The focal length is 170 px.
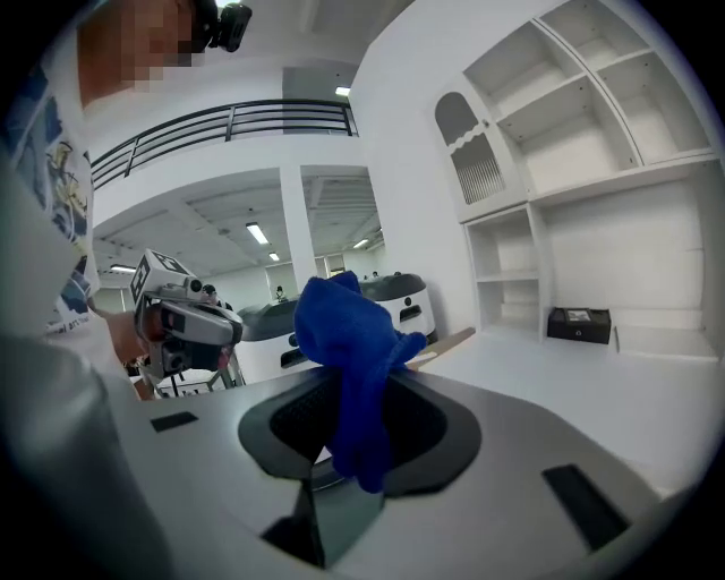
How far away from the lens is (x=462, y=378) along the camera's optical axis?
456 mm

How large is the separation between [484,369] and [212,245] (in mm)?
4496

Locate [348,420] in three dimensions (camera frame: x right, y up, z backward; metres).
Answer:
(-0.009, -0.086, -0.093)

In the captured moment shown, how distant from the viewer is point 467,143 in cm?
50.1

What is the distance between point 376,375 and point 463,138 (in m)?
0.866

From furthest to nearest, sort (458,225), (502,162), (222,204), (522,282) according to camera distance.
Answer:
(222,204) → (458,225) → (522,282) → (502,162)

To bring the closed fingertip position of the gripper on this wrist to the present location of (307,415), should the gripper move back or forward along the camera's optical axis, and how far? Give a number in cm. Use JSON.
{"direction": "back", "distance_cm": 3.7}

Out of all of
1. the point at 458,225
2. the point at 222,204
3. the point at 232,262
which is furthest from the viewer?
the point at 232,262

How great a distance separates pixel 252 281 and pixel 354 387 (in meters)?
4.474

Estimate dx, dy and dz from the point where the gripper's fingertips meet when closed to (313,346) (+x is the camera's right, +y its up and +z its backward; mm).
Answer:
(-26, 14, 0)

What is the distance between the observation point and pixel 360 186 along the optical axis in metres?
2.559

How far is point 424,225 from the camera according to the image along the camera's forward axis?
4.000 ft

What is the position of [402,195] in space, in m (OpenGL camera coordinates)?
(0.343, 0.783, -1.354)

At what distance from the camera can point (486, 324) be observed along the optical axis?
2.277 feet

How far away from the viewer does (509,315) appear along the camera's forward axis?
71.7 centimetres

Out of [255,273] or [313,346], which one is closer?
[313,346]

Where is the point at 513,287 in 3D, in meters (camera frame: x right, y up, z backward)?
(0.748, -0.004, -0.690)

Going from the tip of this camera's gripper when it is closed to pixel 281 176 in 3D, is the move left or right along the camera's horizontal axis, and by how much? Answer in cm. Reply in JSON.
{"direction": "left", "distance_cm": 77.6}

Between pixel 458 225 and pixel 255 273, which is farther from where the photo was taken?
pixel 255 273

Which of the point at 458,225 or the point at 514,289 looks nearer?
the point at 514,289

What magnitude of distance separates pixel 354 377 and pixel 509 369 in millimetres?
594

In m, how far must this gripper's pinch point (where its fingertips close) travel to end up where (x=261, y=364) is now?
0.681

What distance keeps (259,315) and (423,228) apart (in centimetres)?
120.8

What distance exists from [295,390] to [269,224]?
366.9 centimetres

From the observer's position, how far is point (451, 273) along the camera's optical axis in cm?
108.1

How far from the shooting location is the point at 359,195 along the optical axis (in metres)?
2.874

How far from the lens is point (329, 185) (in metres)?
2.307
